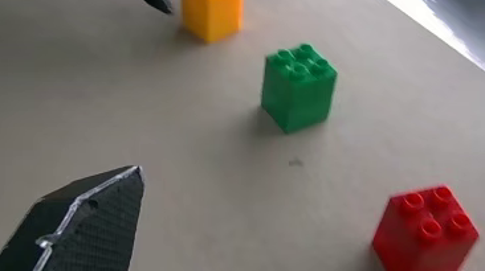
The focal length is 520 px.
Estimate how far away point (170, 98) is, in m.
0.309
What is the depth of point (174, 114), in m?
0.300
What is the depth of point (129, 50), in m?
0.337
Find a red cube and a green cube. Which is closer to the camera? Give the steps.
Red cube: at (426, 235), depth ≈ 21.3 cm
Green cube: at (298, 82), depth ≈ 27.7 cm
Compare the depths: 21.3 < 27.7
Closer: red cube
